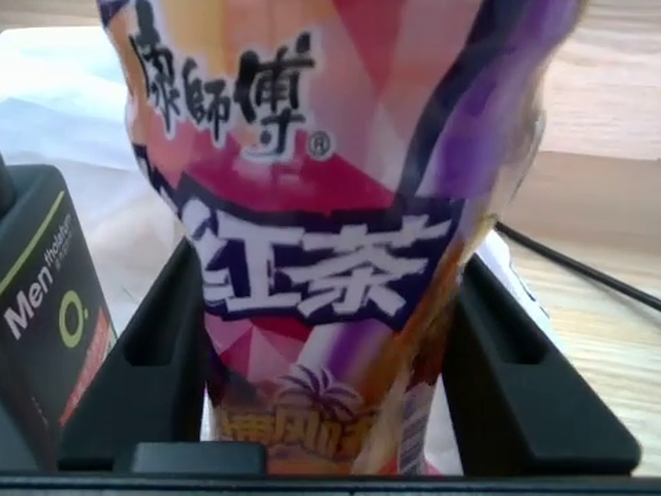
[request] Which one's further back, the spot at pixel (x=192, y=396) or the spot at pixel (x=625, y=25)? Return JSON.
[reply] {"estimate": "spot at pixel (x=625, y=25)"}
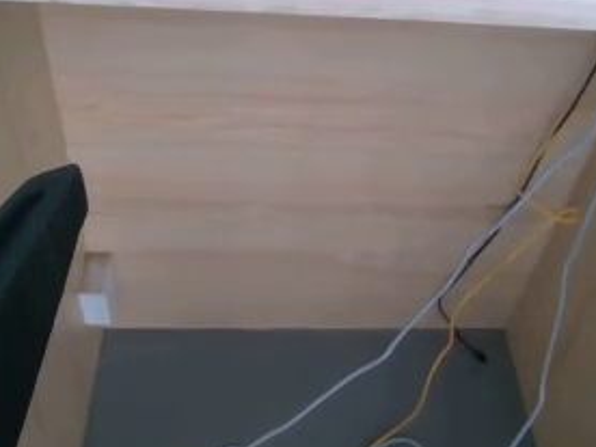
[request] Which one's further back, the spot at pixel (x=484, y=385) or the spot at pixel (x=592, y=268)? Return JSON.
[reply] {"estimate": "spot at pixel (x=484, y=385)"}
